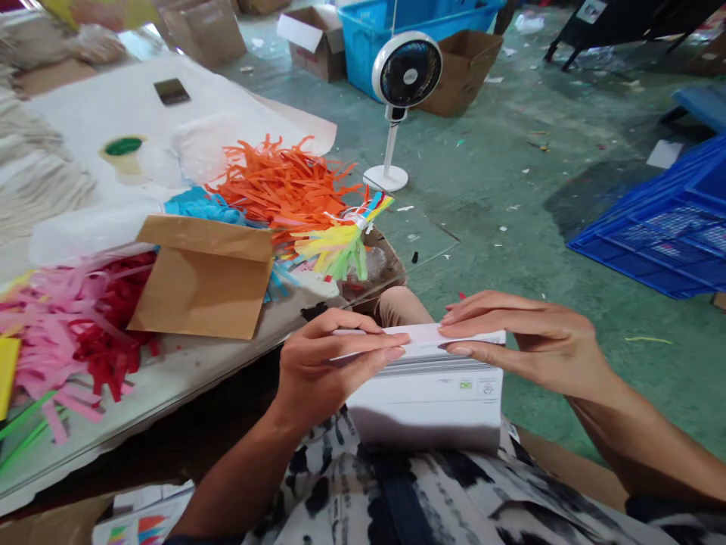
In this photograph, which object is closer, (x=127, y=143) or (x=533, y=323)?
(x=533, y=323)

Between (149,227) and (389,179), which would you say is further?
(389,179)

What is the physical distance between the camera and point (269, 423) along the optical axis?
195 millimetres

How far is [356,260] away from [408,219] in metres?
1.16

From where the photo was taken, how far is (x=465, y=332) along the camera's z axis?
206 mm

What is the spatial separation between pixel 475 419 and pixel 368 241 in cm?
90.8

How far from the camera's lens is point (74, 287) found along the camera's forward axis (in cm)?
29.7

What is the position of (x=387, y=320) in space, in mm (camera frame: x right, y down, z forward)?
(65, 175, 667)

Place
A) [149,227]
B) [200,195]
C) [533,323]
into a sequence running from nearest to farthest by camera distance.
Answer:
1. [533,323]
2. [149,227]
3. [200,195]

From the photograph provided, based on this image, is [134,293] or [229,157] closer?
[134,293]

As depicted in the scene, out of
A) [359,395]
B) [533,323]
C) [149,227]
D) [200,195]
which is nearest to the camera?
[533,323]

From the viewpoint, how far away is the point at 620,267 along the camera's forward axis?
1450 mm

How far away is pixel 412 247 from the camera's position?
4.443ft

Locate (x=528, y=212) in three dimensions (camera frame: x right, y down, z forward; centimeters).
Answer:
(100.0, -48.1, 156.8)

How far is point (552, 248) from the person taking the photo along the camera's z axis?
4.886 feet

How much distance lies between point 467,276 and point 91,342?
4.567ft

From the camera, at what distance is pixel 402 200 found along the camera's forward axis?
62.42 inches

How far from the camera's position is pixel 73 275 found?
0.999ft

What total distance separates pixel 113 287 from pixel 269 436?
350 millimetres

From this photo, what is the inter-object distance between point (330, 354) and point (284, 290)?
209mm

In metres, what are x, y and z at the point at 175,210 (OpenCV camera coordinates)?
(-0.357, -0.155, 0.416)

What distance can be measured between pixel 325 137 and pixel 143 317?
0.57m

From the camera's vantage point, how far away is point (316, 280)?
14.91 inches
